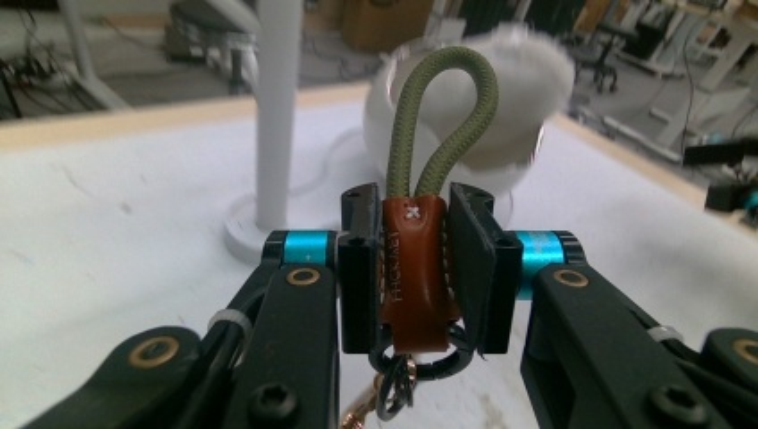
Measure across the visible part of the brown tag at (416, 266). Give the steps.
True size ≈ 3.7 cm
Endpoints: (412, 200), (422, 351)
Size in the image = √((422 - 412)² + (351 - 200)²) = 151 px
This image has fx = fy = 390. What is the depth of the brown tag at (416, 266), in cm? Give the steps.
Depth = focal length · true size / size in the image = 390 · 3.7 / 151 = 9.6 cm
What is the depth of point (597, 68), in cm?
323.9
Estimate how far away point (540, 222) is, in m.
0.354
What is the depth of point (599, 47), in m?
3.467
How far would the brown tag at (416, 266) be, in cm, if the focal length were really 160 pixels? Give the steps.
Depth = focal length · true size / size in the image = 160 · 3.7 / 151 = 3.9 cm
